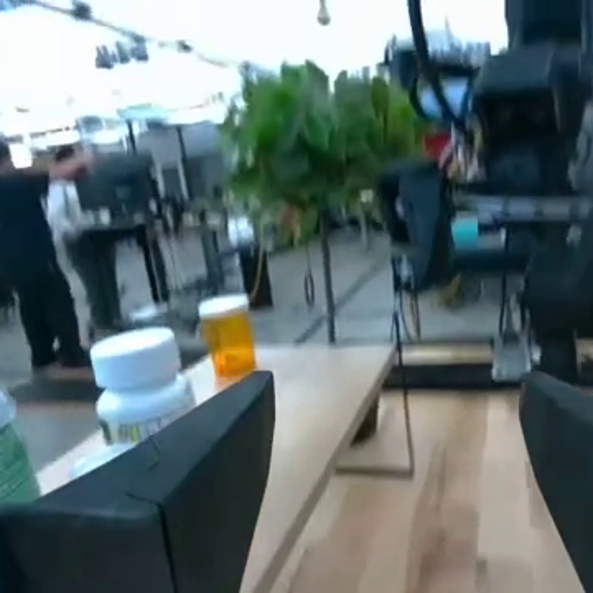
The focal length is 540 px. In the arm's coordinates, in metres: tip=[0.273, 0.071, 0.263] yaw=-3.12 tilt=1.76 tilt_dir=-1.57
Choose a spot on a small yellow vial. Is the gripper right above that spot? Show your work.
Small yellow vial: at (226, 331)
Spot straight below the gripper: below the picture
Gap right in the picture ~ -0.133 m
Gap up in the picture ~ 0.364 m
Picture right, in the arm's axes = (cos(yaw), sin(yaw)) = (cos(-3.12), sin(-3.12)) = (-1.000, -0.022)
Picture up, in the arm's axes = (-sin(yaw), cos(yaw)) = (0.022, -1.000)
Move = gap right * picture right + gap up * picture up = -0.133 * (-1.000, -0.022) + 0.364 * (0.022, -1.000) = (0.141, -0.361) m
New position = tip + move = (0.273, 0.071) + (0.141, -0.361) = (0.414, -0.290) m
Distance to move = sqrt(0.141**2 + (-0.361)**2) = 0.388 m
Lined up (within 0.02 m)? 0.388 >= 0.02, so no
